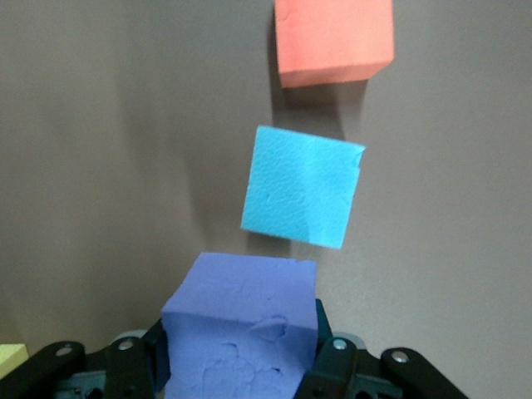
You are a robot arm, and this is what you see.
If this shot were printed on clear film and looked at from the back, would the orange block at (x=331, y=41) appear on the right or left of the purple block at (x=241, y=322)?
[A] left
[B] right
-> A
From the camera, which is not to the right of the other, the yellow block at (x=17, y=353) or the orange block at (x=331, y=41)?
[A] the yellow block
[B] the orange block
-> A
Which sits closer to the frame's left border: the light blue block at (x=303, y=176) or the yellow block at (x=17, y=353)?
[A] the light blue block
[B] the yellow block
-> B
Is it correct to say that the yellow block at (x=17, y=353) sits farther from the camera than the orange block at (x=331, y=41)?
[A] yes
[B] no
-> A
